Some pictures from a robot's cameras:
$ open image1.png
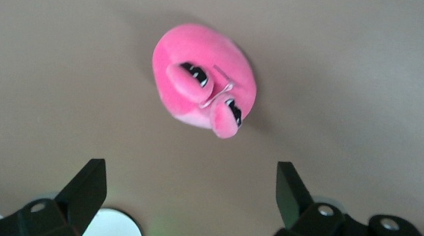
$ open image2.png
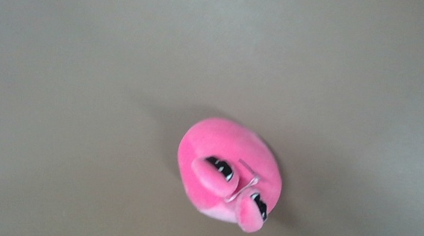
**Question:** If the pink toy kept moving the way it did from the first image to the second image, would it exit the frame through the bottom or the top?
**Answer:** the bottom

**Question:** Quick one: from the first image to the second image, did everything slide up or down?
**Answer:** down

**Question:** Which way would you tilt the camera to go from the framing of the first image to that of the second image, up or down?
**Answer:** up

